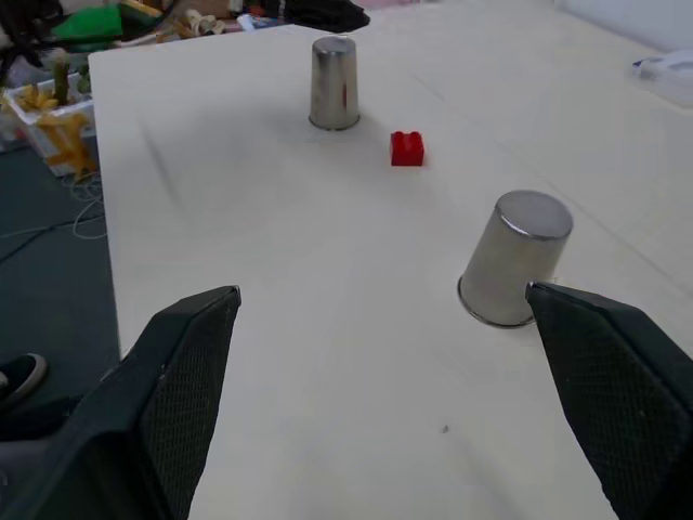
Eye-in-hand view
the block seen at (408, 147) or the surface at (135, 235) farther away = block seen at (408, 147)
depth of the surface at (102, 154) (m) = 0.441
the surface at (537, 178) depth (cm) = 41.2
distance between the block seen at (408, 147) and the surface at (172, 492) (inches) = 15.3
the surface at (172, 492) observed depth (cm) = 6.4
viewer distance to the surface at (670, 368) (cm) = 6.3
